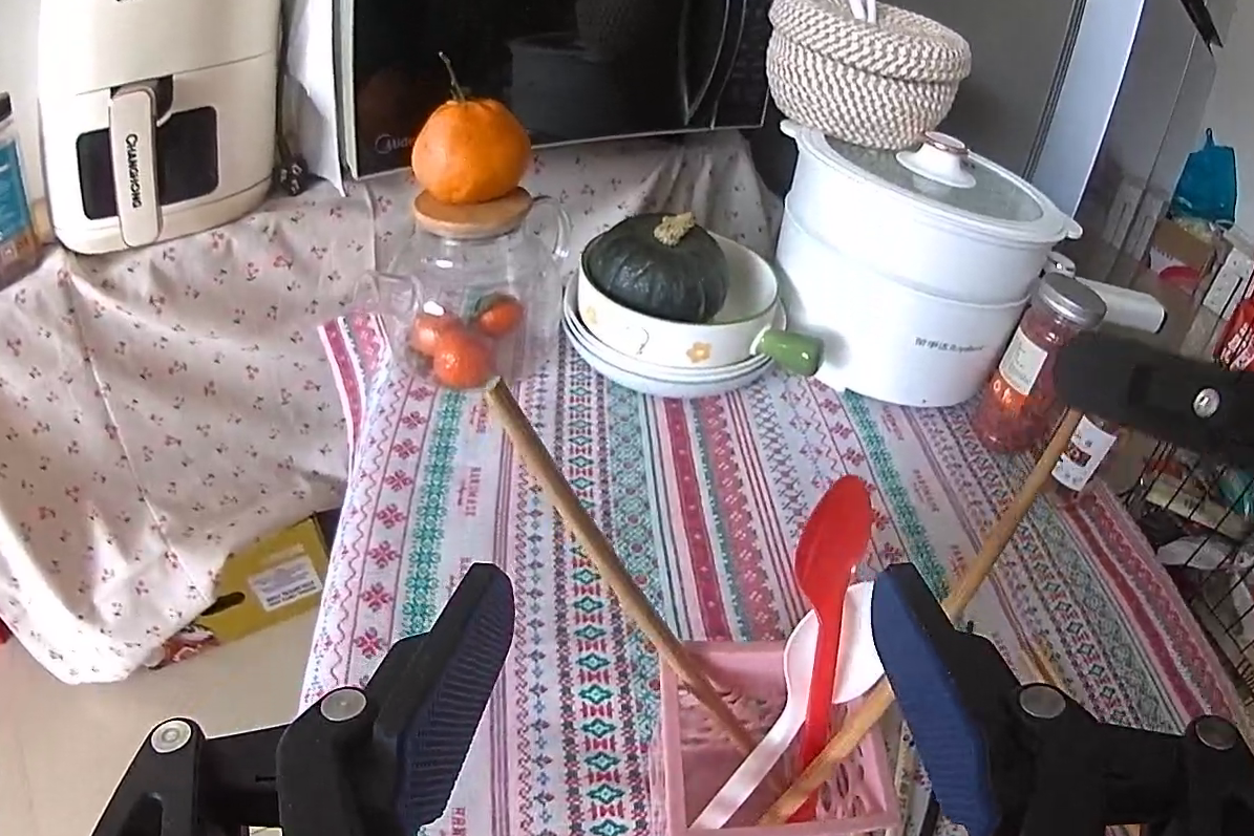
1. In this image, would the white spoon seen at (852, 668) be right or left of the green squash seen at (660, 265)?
Right.
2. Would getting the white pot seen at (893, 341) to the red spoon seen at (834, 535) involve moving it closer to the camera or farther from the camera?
Closer.
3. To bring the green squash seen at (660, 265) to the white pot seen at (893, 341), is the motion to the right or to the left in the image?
Right.
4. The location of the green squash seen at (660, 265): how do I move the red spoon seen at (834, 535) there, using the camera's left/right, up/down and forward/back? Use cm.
6.9 cm to the left, 13.9 cm up, 24.6 cm forward.
